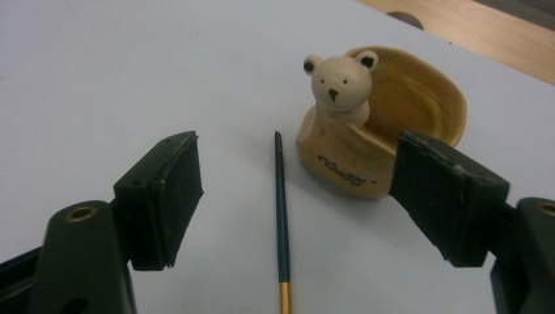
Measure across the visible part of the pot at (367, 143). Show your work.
Real span ≈ 9.3 cm
Edge pixels: (374, 197), (389, 49)
Span in pixels = √((389 − 374)² + (197 − 49)²) = 149 px
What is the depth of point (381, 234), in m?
0.197
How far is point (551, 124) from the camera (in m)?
0.236
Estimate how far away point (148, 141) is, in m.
0.222
